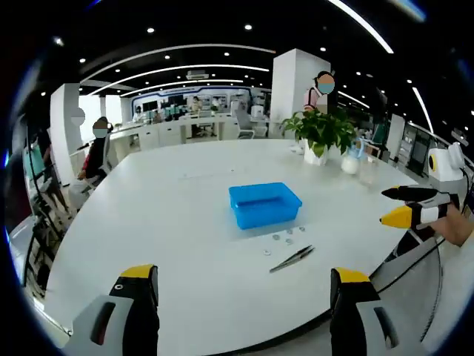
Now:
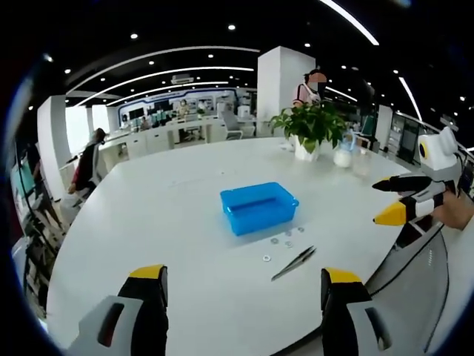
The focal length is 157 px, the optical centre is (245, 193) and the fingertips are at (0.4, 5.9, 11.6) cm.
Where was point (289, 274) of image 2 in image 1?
[287, 268]
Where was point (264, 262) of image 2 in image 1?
[264, 255]
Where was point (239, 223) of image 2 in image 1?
[244, 218]
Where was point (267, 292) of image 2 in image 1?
[265, 284]
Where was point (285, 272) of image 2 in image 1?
[282, 267]
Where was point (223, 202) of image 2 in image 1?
[231, 198]
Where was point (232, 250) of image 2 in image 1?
[235, 243]
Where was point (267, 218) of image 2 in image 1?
[271, 216]
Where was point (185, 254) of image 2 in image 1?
[190, 244]
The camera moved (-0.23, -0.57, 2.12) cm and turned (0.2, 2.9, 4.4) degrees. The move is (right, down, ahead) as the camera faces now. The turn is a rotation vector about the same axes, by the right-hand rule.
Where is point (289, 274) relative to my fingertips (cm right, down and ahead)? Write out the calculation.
Match in image 1: (287, 268)
Lens distortion: too large to triangulate
Depth ≈ 25.6 cm
Right of the camera ≈ 8.3 cm
Down from the camera ≈ 15.0 cm
Offset = (right, down, depth) - fingertips = (8.3, 15.0, 25.6) - (0.4, 5.9, 11.6) = (7.9, 9.1, 14.0) cm
Between the fingers? no
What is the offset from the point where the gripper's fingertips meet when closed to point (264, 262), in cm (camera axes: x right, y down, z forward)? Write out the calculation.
Match in image 1: (264, 255)
Lens distortion: small
With the camera's turn undone = (264, 255) rotated by (-0.2, -2.9, -4.4) degrees = (261, 254)
Disparity in y = 254 - 262 = -8 px, too small to triangulate
Depth ≈ 28.2 cm
Right of the camera ≈ 3.7 cm
Down from the camera ≈ 13.3 cm
Offset = (right, down, depth) - fingertips = (3.7, 13.3, 28.2) - (0.4, 5.9, 11.6) = (3.3, 7.4, 16.6) cm
Between the fingers? no
